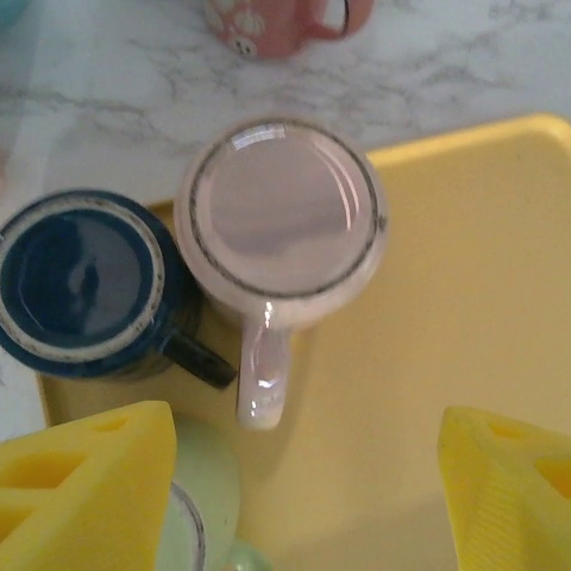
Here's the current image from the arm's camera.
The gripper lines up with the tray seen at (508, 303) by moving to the right.
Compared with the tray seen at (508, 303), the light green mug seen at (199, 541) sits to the left in the photo.
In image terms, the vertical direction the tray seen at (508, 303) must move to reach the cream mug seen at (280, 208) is up.
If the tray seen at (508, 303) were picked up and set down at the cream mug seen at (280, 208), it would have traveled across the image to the left.
